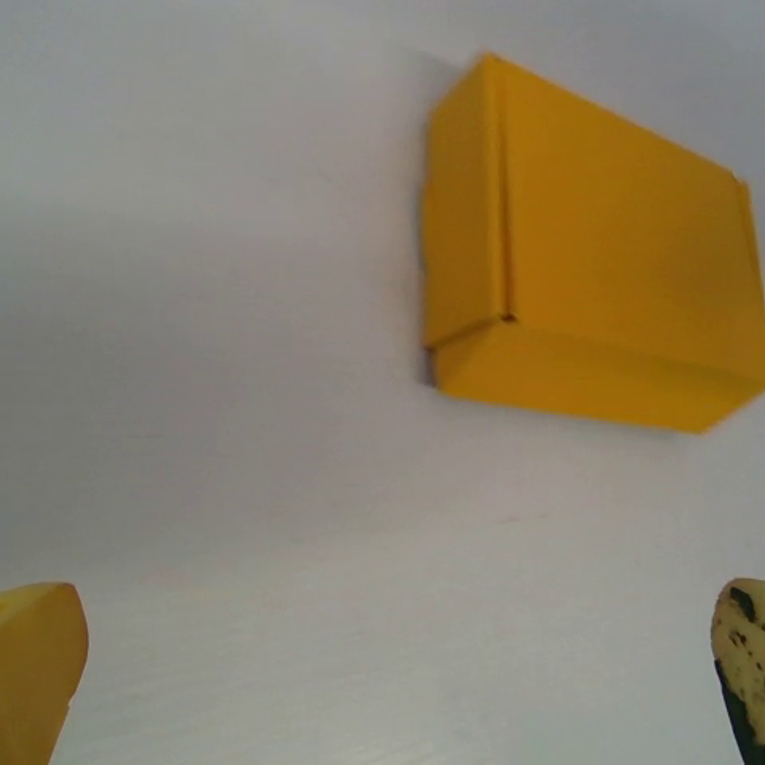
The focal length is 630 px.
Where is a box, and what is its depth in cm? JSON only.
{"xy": [595, 286], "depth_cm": 21.2}
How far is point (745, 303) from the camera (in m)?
0.254
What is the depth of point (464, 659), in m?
0.207
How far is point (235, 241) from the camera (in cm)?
20.1
